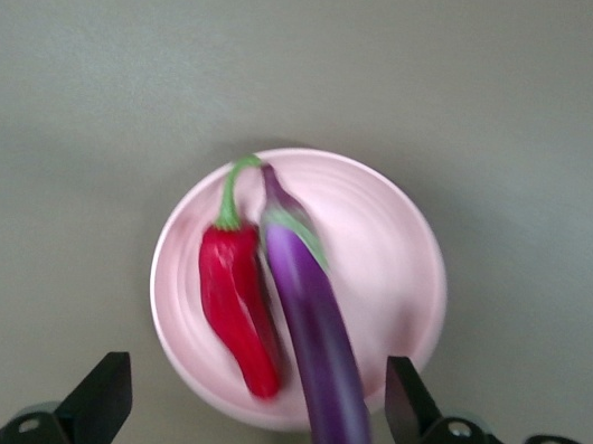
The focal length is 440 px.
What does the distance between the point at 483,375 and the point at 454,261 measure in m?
0.096

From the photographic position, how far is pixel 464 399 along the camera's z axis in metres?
0.342

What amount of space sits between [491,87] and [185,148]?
215 millimetres

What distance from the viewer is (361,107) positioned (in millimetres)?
298

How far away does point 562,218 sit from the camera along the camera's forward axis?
31.5 cm

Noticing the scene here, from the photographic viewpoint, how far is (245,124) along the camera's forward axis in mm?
298

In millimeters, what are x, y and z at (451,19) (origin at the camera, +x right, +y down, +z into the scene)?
(103, -135, 288)

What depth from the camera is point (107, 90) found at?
0.292m

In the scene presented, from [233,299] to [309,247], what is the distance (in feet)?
0.197

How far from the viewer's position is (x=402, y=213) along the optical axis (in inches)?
11.42

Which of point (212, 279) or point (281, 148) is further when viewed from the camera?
point (281, 148)

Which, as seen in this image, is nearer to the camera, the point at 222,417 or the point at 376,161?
the point at 376,161

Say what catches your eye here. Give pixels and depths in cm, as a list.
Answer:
- eggplant [319,336]: 27.0 cm

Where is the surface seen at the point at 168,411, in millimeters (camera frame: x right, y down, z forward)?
(-101, 149, 340)

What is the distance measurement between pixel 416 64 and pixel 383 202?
0.317ft

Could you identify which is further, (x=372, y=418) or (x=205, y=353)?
(x=372, y=418)

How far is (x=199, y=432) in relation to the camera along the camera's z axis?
34.4cm

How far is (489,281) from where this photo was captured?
1.061 feet
